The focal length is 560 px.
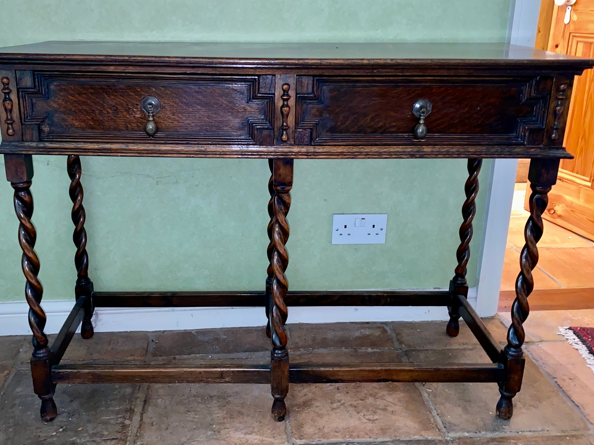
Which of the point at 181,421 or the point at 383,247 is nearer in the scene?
the point at 181,421

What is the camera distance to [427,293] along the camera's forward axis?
186cm

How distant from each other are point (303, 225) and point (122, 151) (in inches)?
29.9

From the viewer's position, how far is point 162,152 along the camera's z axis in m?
1.22

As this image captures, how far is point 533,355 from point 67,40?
1701mm

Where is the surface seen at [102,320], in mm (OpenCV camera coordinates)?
(-647, 326, 1860)

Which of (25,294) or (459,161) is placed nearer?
(25,294)

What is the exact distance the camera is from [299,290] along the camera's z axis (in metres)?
1.92

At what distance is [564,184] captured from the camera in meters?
3.00

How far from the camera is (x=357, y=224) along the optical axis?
1854 millimetres

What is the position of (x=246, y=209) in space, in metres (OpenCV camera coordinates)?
(-0.16, -0.04, 1.80)

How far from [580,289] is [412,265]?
84cm

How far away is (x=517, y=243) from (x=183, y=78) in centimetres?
210

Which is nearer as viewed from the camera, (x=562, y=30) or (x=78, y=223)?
(x=78, y=223)

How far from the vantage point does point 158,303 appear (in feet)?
5.82

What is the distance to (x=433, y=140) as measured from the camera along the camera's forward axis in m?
1.25

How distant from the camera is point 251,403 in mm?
1545

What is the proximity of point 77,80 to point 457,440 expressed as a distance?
124 cm

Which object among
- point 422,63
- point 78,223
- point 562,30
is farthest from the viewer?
point 562,30

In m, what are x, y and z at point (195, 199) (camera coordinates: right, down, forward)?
(-0.32, -0.07, 1.78)

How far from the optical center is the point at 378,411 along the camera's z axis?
4.99 ft

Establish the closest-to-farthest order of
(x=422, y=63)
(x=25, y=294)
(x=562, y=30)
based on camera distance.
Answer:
(x=422, y=63), (x=25, y=294), (x=562, y=30)

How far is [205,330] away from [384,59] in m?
1.12
